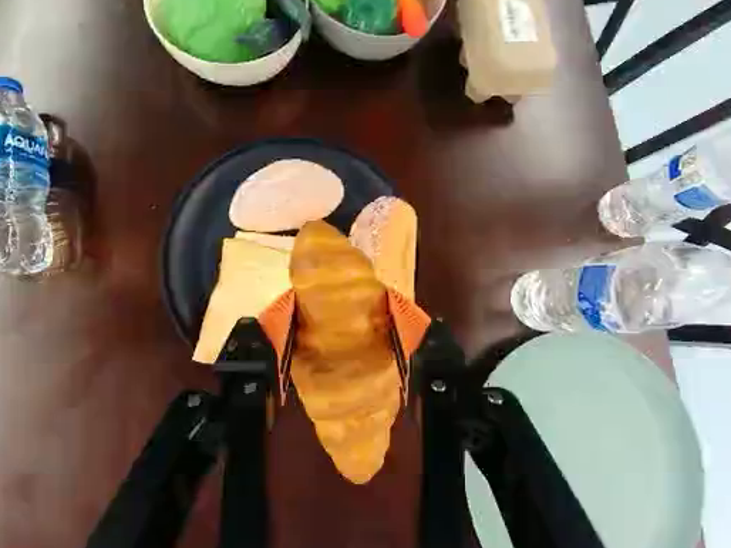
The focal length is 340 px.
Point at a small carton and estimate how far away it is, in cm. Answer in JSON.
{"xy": [508, 37], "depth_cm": 37.8}
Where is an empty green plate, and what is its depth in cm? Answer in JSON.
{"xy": [599, 451], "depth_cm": 33.6}
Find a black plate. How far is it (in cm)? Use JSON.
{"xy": [188, 246], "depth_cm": 33.5}
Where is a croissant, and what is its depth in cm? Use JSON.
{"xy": [349, 375], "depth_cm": 16.9}
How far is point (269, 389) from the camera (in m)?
0.126
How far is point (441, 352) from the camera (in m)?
0.136
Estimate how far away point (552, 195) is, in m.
0.410
